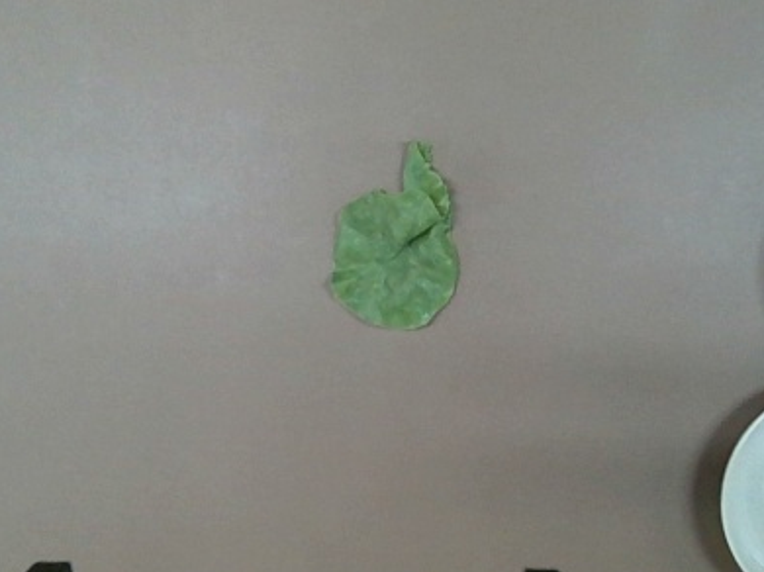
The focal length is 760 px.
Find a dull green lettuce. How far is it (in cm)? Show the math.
Position in the image: (394, 257)
Opposite edges: (337, 236), (449, 236)
Size in pixels = 449 - 337 = 112 px
Actual size ≈ 9.0 cm
Depth = focal length * actual size / size in pixels = 760 * 9.0 / 112 = 61.1 cm
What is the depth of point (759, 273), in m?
0.608
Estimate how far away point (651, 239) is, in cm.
61.0
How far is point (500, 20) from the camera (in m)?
0.601
